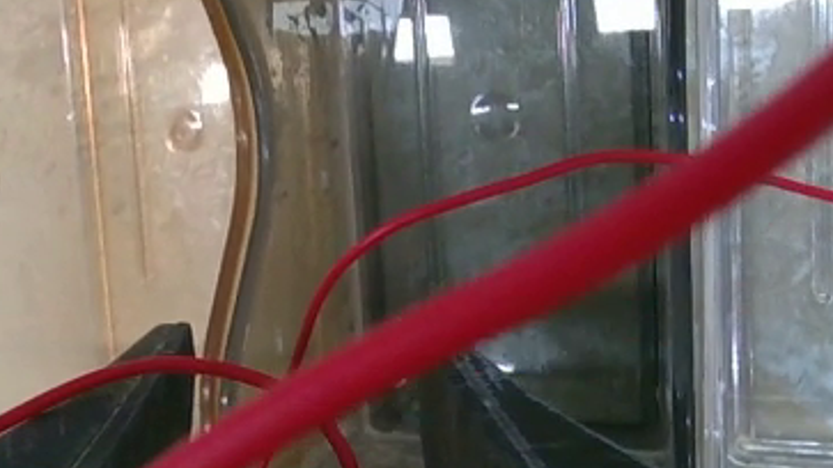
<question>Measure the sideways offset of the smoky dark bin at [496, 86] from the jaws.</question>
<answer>4.3 centimetres to the right.</answer>
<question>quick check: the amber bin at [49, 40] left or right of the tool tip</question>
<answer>Left.</answer>
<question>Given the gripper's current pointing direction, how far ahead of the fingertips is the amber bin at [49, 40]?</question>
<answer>11.5 centimetres.</answer>
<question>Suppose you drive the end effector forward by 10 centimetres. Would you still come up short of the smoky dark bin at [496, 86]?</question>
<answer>No.</answer>
